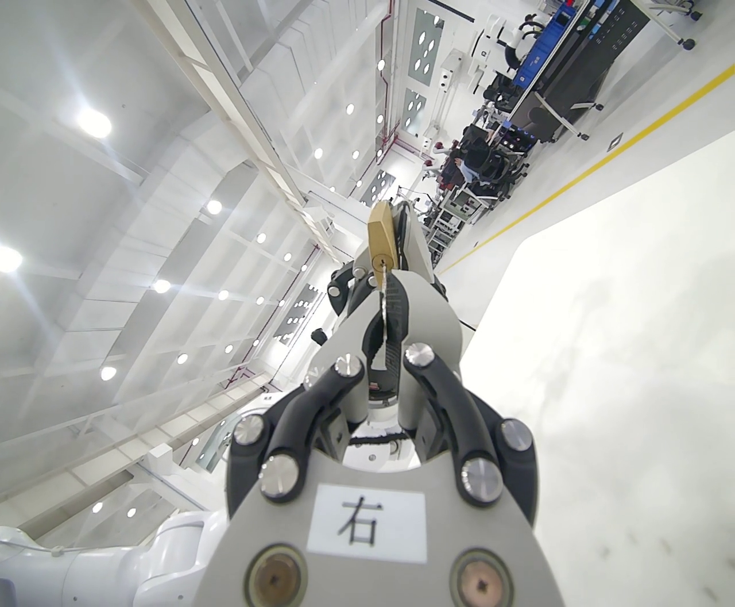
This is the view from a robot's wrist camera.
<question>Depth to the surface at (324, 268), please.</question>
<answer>22.1 feet</answer>
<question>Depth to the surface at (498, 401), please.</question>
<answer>1.2 feet</answer>
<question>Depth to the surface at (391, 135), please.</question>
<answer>21.2 feet</answer>
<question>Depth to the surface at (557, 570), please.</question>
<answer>0.6 feet</answer>
